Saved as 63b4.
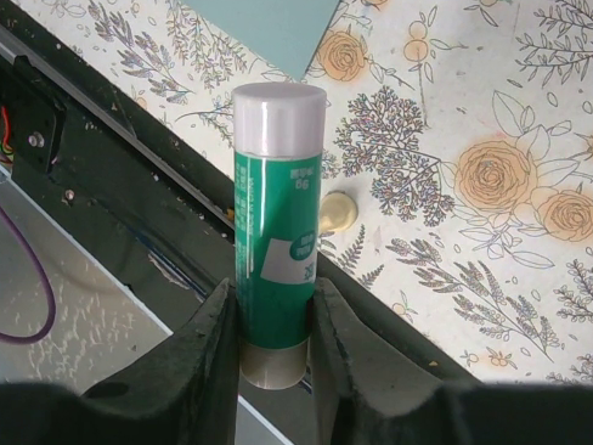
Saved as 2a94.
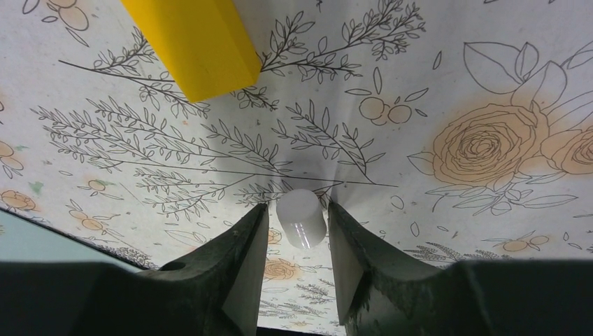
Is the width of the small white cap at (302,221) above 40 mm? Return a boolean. false
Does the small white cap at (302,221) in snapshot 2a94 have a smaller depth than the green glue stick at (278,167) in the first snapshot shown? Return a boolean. false
